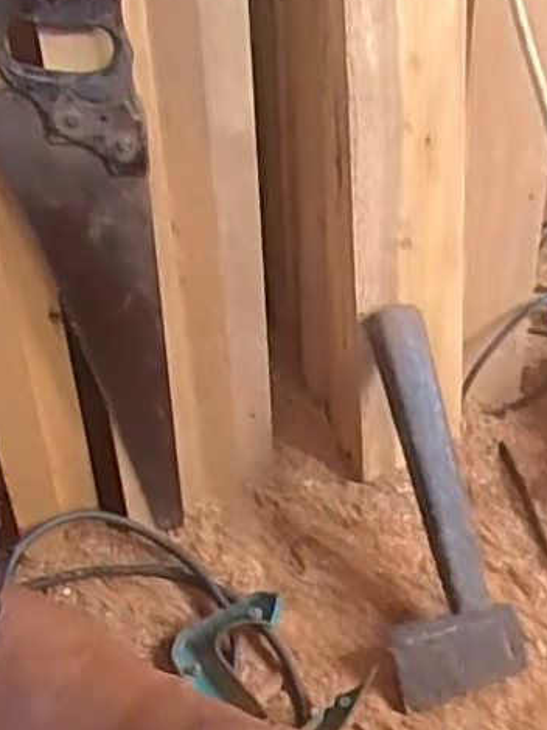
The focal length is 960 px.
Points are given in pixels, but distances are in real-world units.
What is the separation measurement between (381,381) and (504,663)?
26.8 centimetres

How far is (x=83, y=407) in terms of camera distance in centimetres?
80.8

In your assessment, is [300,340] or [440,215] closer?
[440,215]

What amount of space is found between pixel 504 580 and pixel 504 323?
257 mm

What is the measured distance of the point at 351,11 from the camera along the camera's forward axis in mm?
747

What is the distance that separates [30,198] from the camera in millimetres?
673

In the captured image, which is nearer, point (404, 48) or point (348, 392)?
point (404, 48)

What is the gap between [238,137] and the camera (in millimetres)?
705

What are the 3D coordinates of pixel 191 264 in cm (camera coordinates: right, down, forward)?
(-6.3, -7.7, 74.6)

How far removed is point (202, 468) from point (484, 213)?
0.36 metres

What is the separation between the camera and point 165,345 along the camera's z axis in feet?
2.57

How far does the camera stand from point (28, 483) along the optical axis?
79.3 centimetres

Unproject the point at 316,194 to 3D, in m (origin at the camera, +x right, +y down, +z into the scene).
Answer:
(0.038, -0.154, 0.888)

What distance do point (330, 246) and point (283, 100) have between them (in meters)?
0.14

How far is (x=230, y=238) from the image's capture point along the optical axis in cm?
74.0

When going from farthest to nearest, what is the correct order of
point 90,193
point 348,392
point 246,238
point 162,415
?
1. point 348,392
2. point 162,415
3. point 246,238
4. point 90,193

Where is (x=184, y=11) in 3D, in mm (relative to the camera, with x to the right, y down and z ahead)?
(-60, -234, 653)

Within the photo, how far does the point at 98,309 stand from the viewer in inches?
29.33

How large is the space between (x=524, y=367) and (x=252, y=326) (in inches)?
15.05

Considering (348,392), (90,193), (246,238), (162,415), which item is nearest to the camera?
(90,193)

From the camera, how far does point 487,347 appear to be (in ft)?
3.22

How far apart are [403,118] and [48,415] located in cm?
37.4

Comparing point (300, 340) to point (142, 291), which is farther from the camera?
point (300, 340)
